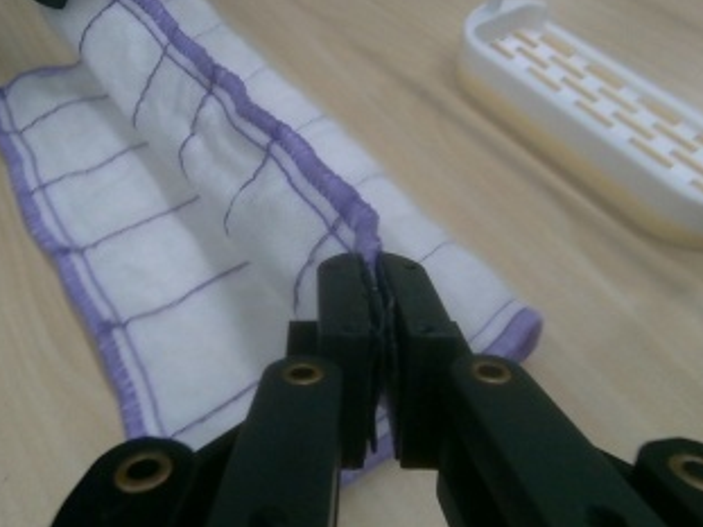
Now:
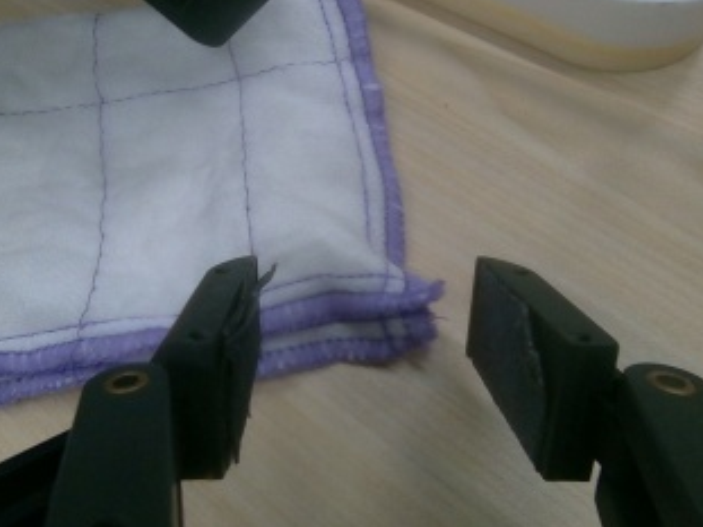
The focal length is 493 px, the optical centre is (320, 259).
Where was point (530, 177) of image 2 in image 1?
[592, 300]
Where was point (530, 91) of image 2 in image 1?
[606, 239]
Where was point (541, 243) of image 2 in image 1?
[589, 348]
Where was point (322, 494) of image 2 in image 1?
[391, 468]
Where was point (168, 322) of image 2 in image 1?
[309, 318]
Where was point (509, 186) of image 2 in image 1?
[575, 301]
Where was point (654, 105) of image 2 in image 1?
[698, 277]
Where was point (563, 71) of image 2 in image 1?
[635, 233]
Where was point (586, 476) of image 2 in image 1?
on the gripper
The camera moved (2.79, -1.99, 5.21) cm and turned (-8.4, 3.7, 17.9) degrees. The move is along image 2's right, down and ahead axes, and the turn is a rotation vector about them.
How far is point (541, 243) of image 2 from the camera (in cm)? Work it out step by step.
In image 1: (589, 348)
Lens distortion: small
With the camera's turn undone = (589, 348) rotated by (8.4, -3.7, -17.9) degrees = (551, 196)
Parallax in y = 196 - 243 = -47 px
Pixels from centre = 196 - 259 = -63 px
Depth = (focal length * move down - pixels from centre * move ahead) / parallax = (493 * (-1.99) - (-63) * 5.21) / (-47) = (-981.07 - (-328.23)) / (-47) = -652.84 / (-47) = 13.9 cm
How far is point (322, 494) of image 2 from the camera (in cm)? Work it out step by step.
In image 1: (391, 468)
Lens distortion: small
With the camera's turn undone = (391, 468) rotated by (8.4, -3.7, -17.9) degrees = (403, 362)
Parallax in y = 362 - 494 = -132 px
Pixels from centre = 362 - 259 = 103 px
Depth = (focal length * move down - pixels from centre * move ahead) / parallax = (493 * (-1.99) - 103 * 5.21) / (-132) = (-981.07 - 536.63) / (-132) = -1517.7 / (-132) = 11.5 cm
